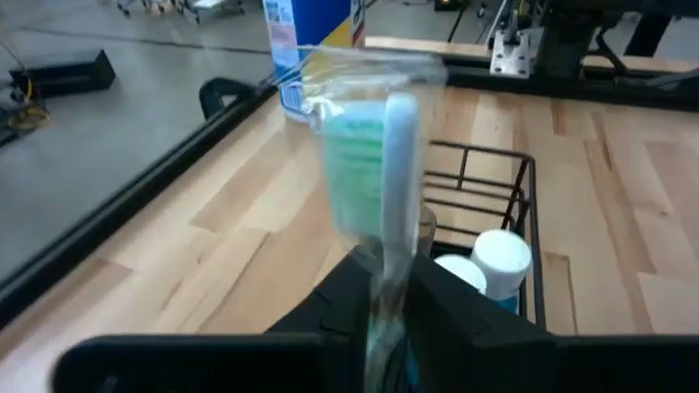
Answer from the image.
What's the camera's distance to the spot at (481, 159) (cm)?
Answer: 34.8 centimeters
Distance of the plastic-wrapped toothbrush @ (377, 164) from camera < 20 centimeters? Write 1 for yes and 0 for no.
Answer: 1
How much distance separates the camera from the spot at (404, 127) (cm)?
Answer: 7.6 centimeters
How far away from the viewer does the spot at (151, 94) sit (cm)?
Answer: 242.4 centimeters
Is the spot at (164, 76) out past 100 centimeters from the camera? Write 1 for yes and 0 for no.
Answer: 1
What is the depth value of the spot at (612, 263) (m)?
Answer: 0.253 meters
